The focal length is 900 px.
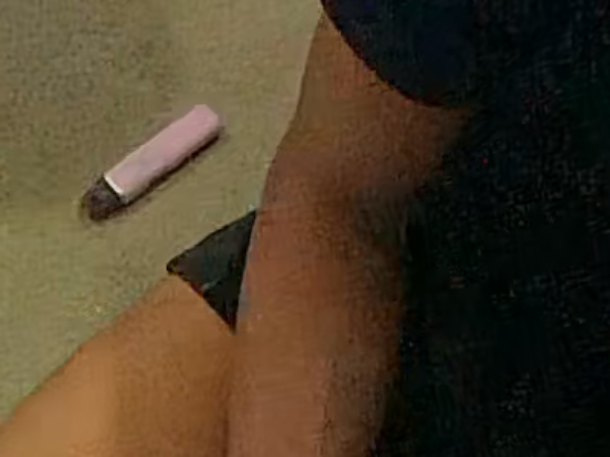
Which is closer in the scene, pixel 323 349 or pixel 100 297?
pixel 323 349

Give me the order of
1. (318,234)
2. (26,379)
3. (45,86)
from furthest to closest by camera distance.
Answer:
(45,86) > (26,379) > (318,234)

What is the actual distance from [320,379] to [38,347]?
9.14 inches

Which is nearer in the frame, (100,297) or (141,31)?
(100,297)

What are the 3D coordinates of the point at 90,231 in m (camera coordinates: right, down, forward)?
(-0.145, 0.002, 0.600)

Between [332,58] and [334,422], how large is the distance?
0.175 metres

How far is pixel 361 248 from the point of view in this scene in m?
0.425

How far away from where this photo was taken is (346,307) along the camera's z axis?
434mm

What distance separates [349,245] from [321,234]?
1.4cm

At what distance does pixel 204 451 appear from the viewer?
44.0 centimetres

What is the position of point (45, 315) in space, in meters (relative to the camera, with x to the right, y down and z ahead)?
(-0.172, 0.058, 0.587)

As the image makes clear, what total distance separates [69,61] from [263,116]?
0.501 ft

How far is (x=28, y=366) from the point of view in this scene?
57.8cm

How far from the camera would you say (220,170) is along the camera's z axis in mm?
626

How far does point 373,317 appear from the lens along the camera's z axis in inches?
17.17

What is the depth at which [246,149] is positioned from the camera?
2.064ft

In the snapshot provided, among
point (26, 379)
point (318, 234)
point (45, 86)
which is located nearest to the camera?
point (318, 234)

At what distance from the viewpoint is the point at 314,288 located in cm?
43.1

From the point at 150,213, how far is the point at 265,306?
0.201m

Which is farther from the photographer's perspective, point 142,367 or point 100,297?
point 100,297

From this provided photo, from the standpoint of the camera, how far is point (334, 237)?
0.421 metres

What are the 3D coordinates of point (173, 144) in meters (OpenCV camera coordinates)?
(-0.092, -0.058, 0.620)

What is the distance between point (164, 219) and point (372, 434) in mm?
239
